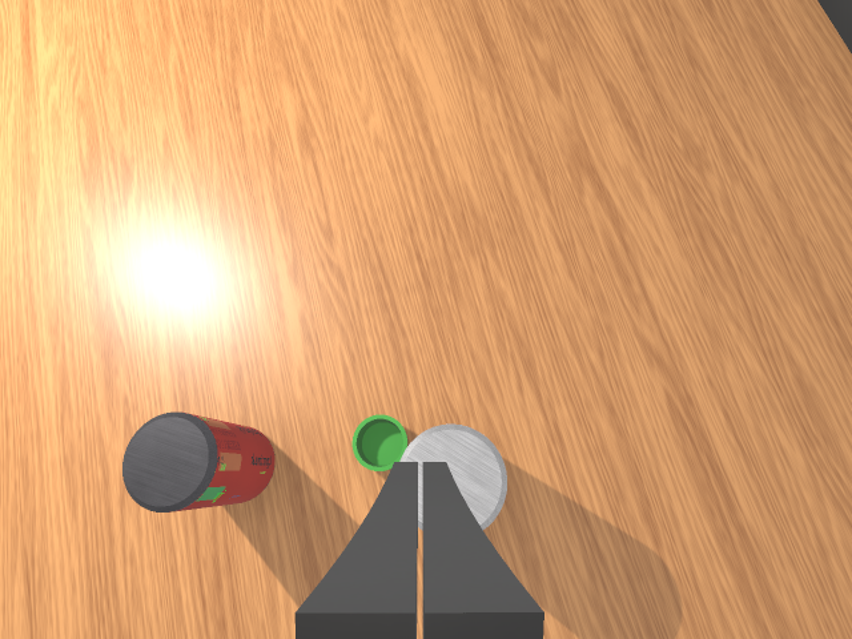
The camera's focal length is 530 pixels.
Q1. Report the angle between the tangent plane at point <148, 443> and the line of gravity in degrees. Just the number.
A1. 90

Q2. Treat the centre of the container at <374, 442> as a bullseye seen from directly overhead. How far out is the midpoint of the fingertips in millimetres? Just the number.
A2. 67

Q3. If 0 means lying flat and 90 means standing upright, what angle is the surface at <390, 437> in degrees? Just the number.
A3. 0

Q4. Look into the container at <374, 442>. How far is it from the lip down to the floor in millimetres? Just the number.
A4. 17

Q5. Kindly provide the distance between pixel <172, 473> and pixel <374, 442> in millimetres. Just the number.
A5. 167

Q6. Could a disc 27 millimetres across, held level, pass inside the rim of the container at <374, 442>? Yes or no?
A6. Yes.

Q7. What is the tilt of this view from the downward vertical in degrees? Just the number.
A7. 17

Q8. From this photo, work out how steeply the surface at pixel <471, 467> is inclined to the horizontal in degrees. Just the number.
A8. 0

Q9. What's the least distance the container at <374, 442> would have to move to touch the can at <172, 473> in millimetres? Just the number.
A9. 73

